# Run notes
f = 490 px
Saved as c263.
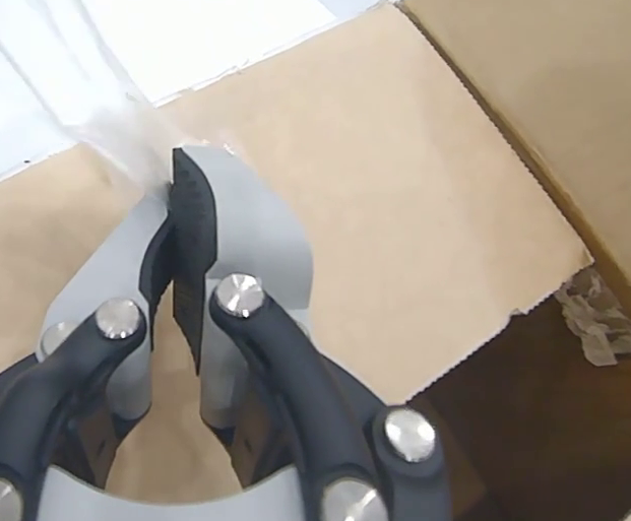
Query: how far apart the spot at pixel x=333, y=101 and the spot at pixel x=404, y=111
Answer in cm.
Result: It's about 2.6 cm.
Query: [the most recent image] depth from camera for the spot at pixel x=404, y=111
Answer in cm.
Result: The camera is 18.3 cm from the spot at pixel x=404, y=111.
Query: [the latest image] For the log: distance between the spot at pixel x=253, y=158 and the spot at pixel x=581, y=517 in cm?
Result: Estimated: 22.0 cm.
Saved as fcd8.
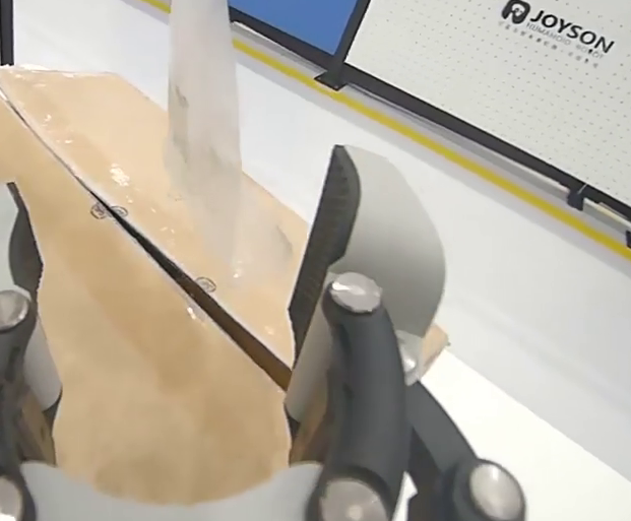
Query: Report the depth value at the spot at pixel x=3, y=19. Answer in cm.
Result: Around 69.7 cm.
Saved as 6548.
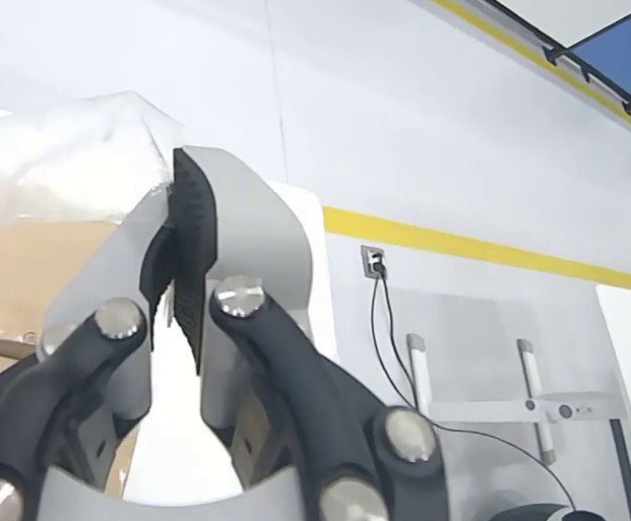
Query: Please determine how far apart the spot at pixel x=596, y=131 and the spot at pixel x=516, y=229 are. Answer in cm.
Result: I'd say 188.0 cm.
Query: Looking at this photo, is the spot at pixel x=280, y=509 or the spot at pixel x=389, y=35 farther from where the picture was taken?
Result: The spot at pixel x=389, y=35 is the farther one.
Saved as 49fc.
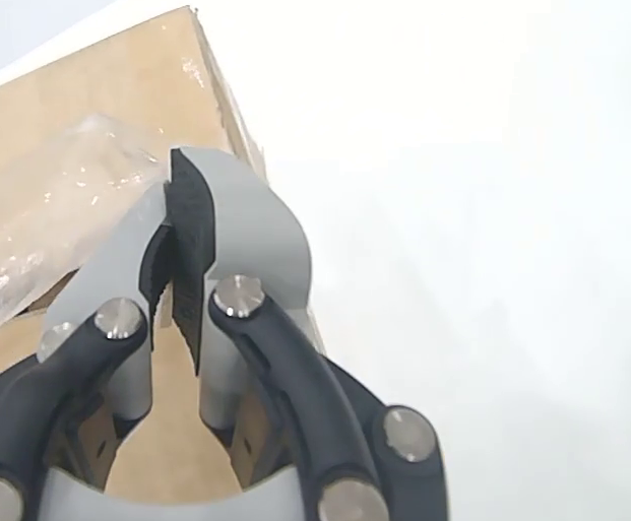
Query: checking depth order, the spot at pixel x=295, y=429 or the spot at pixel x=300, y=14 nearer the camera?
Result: It looks like the spot at pixel x=295, y=429 is nearer.
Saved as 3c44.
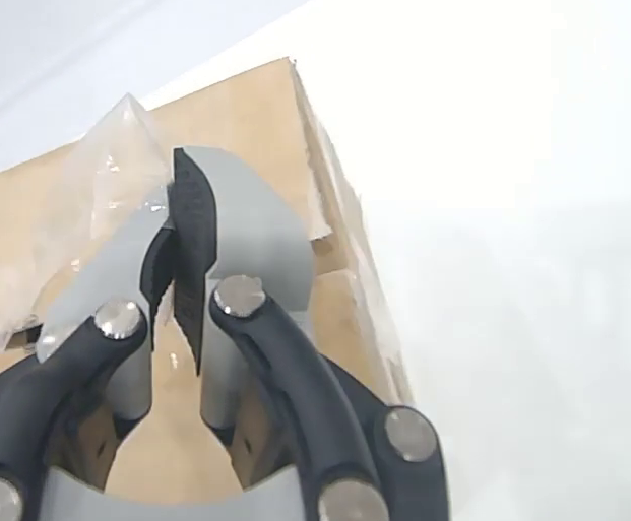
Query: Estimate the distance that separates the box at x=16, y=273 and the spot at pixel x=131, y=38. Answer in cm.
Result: About 132.9 cm, straight-line.
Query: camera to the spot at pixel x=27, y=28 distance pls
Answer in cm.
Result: 147.9 cm.
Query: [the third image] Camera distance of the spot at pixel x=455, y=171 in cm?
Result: I'd say 240.9 cm.
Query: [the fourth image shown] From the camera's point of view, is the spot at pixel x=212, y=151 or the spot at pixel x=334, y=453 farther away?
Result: The spot at pixel x=212, y=151 is farther.
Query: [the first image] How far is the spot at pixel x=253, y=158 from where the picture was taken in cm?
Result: It's roughly 16.4 cm from the lens.
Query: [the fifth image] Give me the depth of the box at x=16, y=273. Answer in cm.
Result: The camera is 23.8 cm from the box at x=16, y=273.
